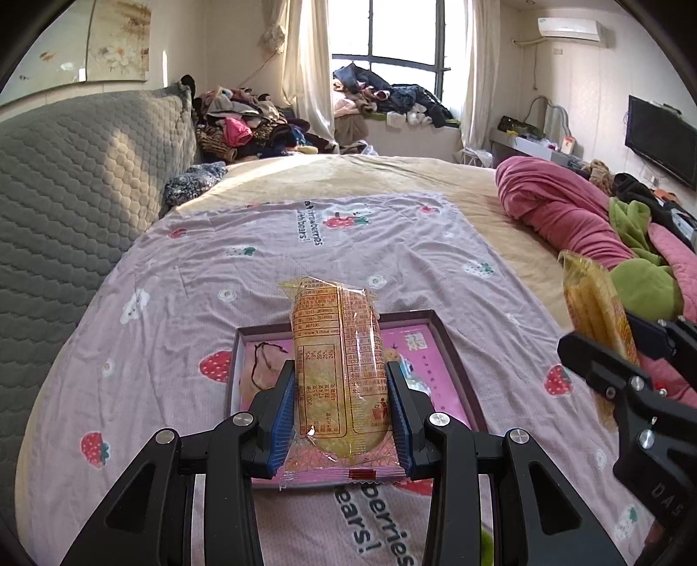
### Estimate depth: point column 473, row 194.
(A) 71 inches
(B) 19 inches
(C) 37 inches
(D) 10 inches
C

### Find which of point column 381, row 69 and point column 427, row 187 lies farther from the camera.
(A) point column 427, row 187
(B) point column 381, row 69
B

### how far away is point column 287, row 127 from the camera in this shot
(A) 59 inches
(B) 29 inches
A

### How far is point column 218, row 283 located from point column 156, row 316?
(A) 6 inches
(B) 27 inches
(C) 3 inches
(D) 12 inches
A

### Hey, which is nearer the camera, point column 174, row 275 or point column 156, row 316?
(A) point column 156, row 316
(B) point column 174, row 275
A

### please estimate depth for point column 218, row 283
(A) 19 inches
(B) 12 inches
A

